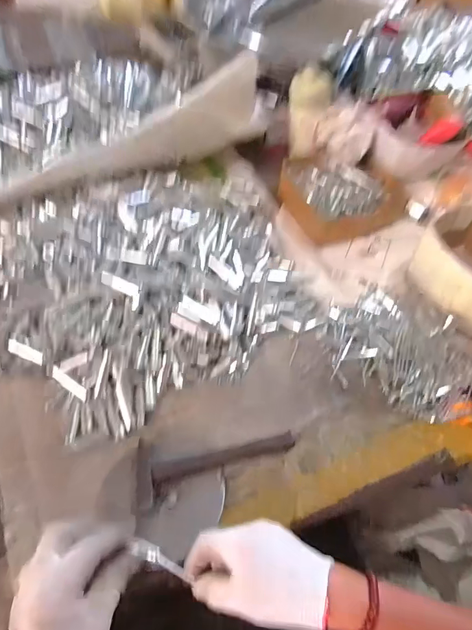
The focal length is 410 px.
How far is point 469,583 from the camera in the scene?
60.8 cm

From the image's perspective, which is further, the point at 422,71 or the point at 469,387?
the point at 422,71

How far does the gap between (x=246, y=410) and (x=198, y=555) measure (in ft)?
0.589

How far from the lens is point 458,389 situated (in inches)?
19.22

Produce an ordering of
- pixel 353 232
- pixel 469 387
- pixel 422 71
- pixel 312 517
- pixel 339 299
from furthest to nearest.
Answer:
1. pixel 422 71
2. pixel 353 232
3. pixel 339 299
4. pixel 469 387
5. pixel 312 517

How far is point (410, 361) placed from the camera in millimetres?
511

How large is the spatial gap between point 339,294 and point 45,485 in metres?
0.443

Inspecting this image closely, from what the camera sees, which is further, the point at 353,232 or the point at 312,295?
the point at 353,232

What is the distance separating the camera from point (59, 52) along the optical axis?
110.5 centimetres

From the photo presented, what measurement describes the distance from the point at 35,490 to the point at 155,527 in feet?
0.446

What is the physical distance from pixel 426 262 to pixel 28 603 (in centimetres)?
59.9

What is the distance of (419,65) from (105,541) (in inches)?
36.99

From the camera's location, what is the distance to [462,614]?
0.309m

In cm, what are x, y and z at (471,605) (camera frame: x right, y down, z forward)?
(39.5, 48.8, 59.4)

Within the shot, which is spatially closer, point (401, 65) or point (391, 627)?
point (391, 627)

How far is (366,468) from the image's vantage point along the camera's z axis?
0.432 metres

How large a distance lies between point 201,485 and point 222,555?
0.098m

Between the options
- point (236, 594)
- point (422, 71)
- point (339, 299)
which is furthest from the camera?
point (422, 71)

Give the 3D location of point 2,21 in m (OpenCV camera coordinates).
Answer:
(-0.501, -0.631, 1.026)

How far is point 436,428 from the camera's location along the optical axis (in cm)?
45.7

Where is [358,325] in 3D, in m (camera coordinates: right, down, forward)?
(0.174, 0.015, 0.559)

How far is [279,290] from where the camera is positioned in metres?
0.578

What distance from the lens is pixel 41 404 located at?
0.493 m
